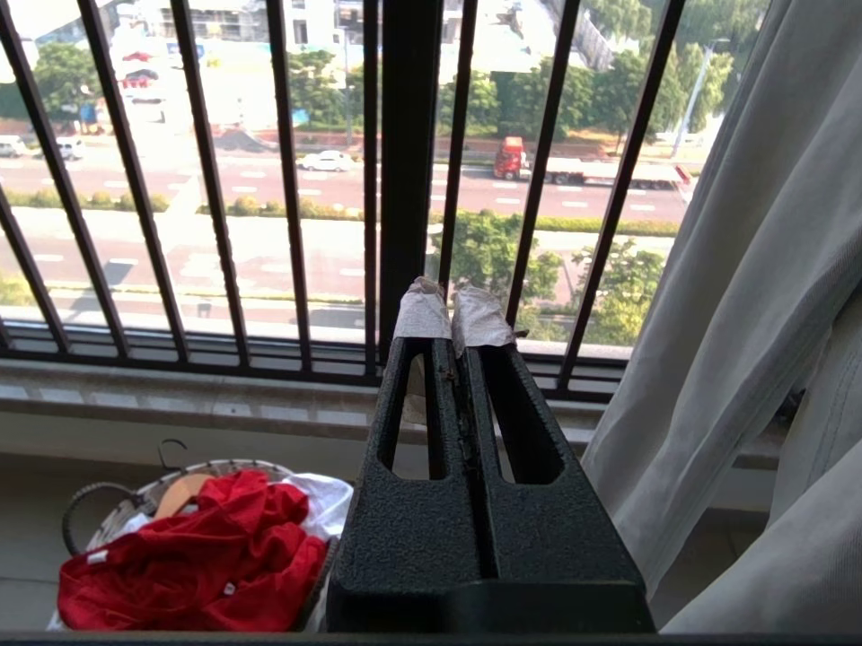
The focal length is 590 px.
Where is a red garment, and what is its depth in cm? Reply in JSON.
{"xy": [239, 544], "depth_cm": 71.1}
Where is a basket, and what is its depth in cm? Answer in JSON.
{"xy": [143, 499], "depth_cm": 82.8}
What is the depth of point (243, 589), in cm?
68.3
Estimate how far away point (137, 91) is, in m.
0.909
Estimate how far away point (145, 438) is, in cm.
129.1
